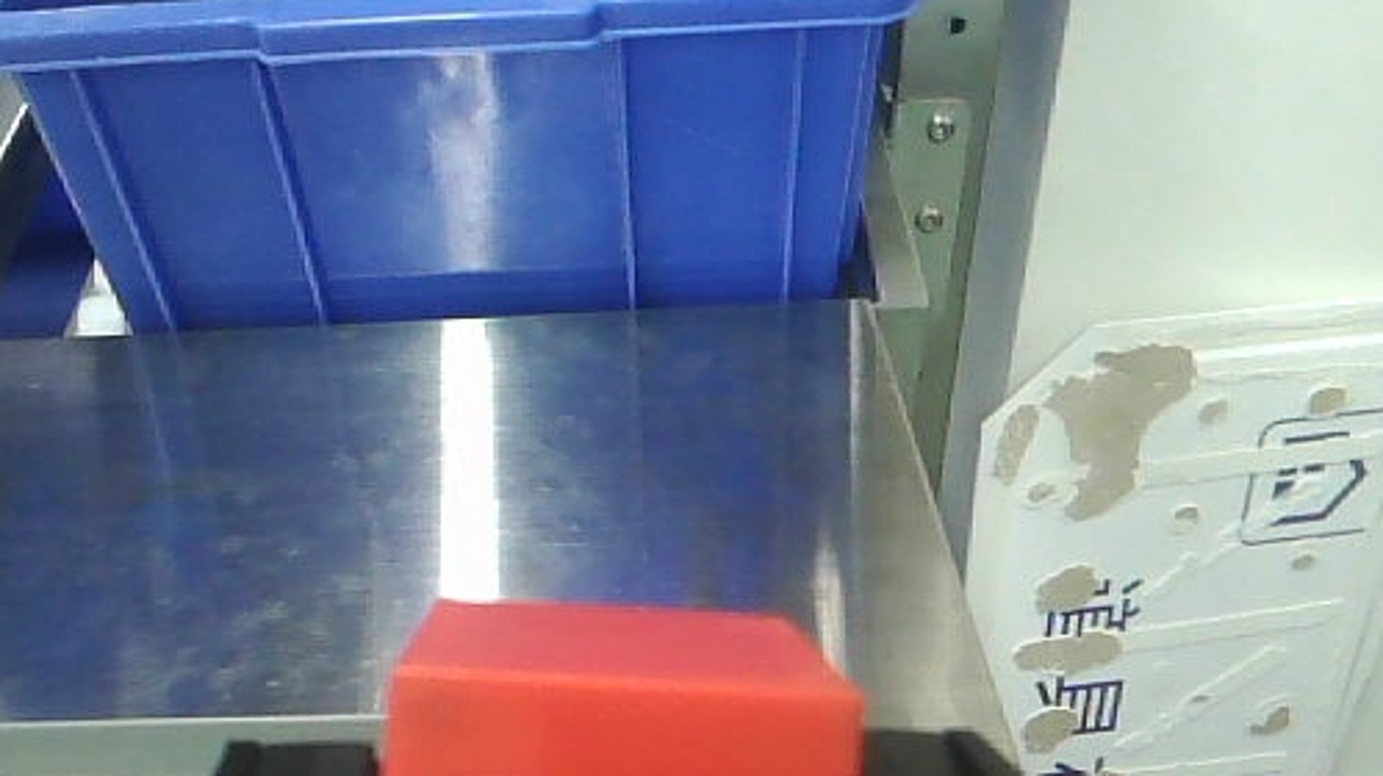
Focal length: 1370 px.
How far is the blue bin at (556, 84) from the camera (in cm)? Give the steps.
True size: about 31.6 cm
Edge pixels: (26, 84), (871, 84)
Apparent size = 871 - 26 = 845 px
Distance from the camera = focal length * true size / apparent size = 1370 * 31.6 / 845 = 51.2 cm
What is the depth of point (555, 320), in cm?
58.7
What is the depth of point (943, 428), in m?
0.841
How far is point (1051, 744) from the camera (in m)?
1.051
